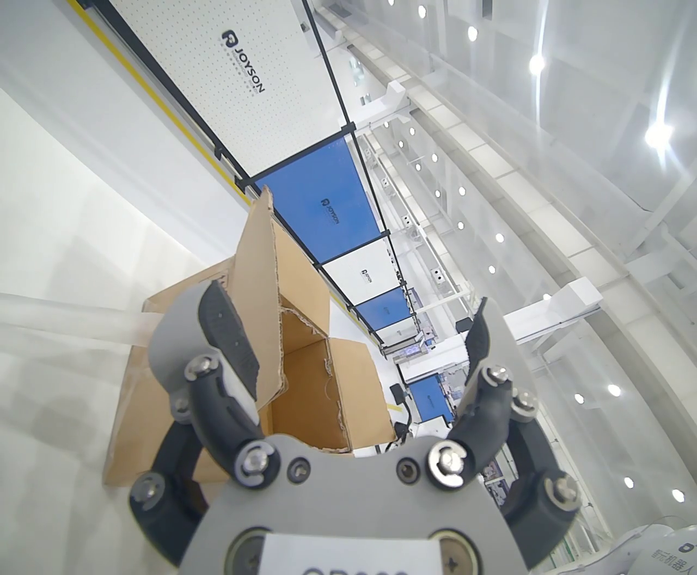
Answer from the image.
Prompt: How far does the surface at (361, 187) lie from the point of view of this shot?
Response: about 8.8 ft

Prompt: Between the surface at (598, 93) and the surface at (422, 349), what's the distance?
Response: about 17.8 ft

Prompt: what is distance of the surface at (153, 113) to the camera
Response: about 5.0 ft

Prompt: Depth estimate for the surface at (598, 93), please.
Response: about 11.9 ft

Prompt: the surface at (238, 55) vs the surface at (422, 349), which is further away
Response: the surface at (422, 349)

